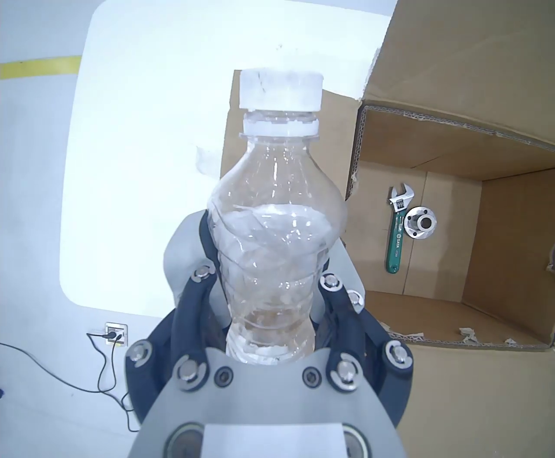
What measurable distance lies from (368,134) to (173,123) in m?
0.311

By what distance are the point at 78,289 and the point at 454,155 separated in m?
0.653

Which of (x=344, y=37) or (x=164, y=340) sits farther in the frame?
(x=344, y=37)

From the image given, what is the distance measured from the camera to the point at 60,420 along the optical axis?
38.28 inches

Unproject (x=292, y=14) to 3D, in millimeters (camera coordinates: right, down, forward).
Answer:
(40, -379, 340)

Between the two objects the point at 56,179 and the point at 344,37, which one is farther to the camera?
the point at 56,179

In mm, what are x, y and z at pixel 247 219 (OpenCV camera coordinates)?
(-9, -4, 85)

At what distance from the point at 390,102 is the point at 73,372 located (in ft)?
5.284

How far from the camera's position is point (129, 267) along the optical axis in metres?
0.364

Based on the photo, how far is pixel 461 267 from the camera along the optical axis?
360 mm

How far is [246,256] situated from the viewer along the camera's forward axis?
0.293ft

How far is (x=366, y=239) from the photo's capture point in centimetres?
35.9

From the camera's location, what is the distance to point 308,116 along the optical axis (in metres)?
0.085

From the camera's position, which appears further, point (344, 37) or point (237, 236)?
point (344, 37)

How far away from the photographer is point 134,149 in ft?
1.157

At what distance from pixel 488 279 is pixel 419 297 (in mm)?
110

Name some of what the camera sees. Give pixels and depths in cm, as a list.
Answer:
- bottle [277,195]: 8.4 cm

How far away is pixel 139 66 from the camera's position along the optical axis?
34.4 centimetres
